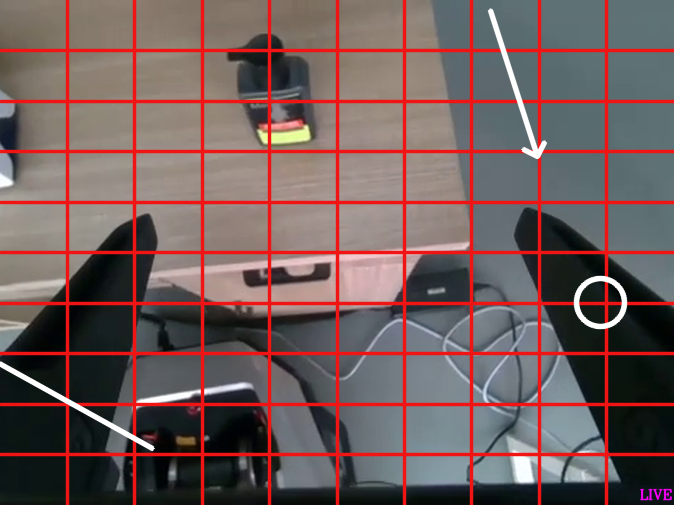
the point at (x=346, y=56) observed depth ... 20.1 in.
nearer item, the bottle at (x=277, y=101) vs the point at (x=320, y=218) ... The bottle at (x=277, y=101).
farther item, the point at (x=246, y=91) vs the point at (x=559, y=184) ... The point at (x=559, y=184).
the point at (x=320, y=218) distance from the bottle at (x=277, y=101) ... 4.9 in.
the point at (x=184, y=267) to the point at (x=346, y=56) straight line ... 11.5 in.
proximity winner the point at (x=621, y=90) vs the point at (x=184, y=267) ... The point at (x=184, y=267).
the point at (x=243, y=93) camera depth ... 15.3 in.
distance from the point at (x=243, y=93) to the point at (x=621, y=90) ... 52.1 in.
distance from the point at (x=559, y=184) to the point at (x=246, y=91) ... 43.0 in.
